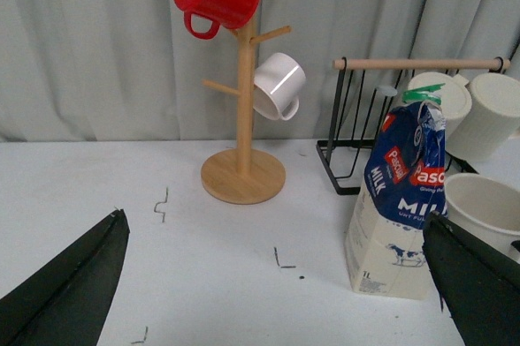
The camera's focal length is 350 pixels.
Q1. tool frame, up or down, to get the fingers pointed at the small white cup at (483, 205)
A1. down

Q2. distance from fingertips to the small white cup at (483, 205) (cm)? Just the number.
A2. 40.9

